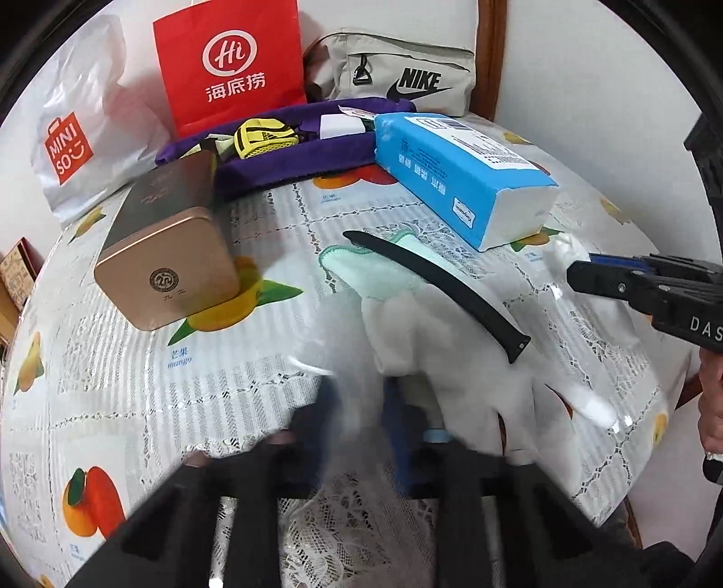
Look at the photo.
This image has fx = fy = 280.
Can you tell how far the spot at pixel column 489, row 178 is from the camera?
A. 0.14 metres
B. 0.07 metres
A.

Say which is nearer to the lens: the spot at pixel column 569, row 335 or the spot at pixel column 554, row 279.
A. the spot at pixel column 569, row 335
B. the spot at pixel column 554, row 279
A.

ok so the spot at pixel column 259, row 93 and the spot at pixel column 567, row 415, which one is further away from the camera in this shot
A. the spot at pixel column 259, row 93
B. the spot at pixel column 567, row 415
A.

the depth at the spot at pixel column 520, row 422?
A. 0.03 metres
B. 0.10 metres
C. 0.02 metres
D. 0.06 metres
B.

